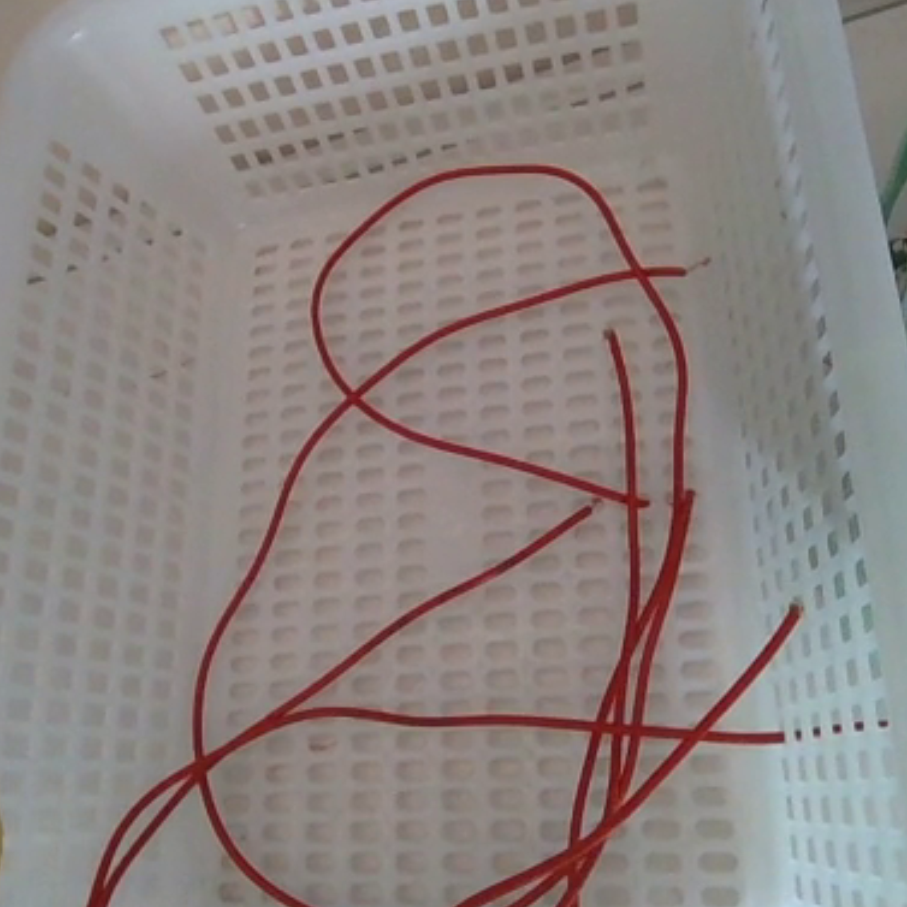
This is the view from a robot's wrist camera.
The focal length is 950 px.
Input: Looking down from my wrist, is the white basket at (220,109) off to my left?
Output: Yes
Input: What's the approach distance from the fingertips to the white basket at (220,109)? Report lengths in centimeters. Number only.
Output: 30.9
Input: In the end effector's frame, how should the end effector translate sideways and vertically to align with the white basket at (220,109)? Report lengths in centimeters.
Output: 9.2 to the left / 3.5 up
